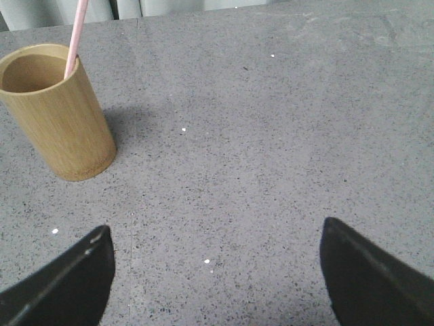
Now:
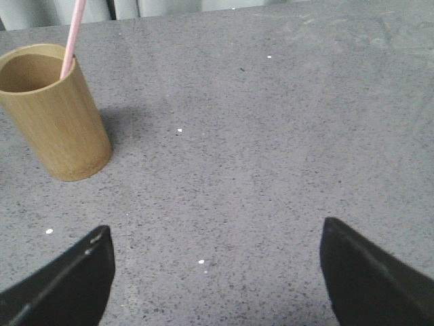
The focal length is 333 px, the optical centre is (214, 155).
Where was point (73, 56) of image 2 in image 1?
[76, 56]
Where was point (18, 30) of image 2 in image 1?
[21, 30]
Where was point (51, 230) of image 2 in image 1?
[57, 230]
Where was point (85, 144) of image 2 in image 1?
[90, 144]
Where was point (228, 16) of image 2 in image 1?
[231, 15]
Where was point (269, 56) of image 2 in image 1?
[273, 55]
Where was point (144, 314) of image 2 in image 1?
[151, 314]
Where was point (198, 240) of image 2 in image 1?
[203, 239]
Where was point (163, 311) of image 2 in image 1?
[169, 310]
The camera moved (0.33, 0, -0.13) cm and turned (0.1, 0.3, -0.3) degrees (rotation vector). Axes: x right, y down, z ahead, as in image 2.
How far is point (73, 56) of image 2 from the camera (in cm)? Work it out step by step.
Same point in image 1: (76, 56)
Lens distortion: small
With the camera's turn undone = (76, 56) rotated by (-0.1, -0.3, 0.3) degrees = (75, 56)
Shift in x = 75 - 73 = 2 px, too small to triangulate
Depth: about 32.0 cm
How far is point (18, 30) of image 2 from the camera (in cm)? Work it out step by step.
Same point in image 1: (21, 30)
Lens distortion: small
With the camera's turn undone = (21, 30) rotated by (-0.1, -0.3, 0.3) degrees = (19, 29)
Shift in x = 19 - 18 = 1 px, too small to triangulate
Depth: about 60.4 cm
